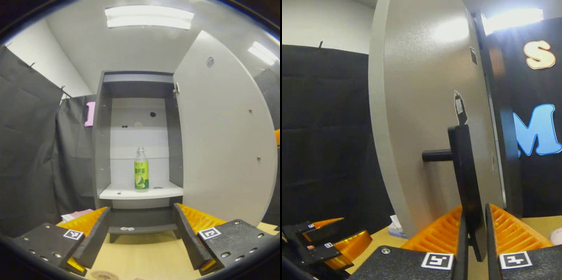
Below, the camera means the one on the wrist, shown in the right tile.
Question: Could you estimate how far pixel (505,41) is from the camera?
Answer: Roughly 84.9 centimetres.

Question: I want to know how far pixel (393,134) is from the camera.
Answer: Estimated at 11.2 centimetres.

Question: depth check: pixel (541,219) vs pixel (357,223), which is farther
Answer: I think pixel (357,223).

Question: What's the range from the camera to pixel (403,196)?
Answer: Roughly 11.1 centimetres from the viewpoint.

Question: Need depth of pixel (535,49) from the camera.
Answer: Pixel (535,49) sits about 73.7 centimetres away.

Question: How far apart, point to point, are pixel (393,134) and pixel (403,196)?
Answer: I'd say 4.5 centimetres.

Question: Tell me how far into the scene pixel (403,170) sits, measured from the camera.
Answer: 11.5 centimetres or so.

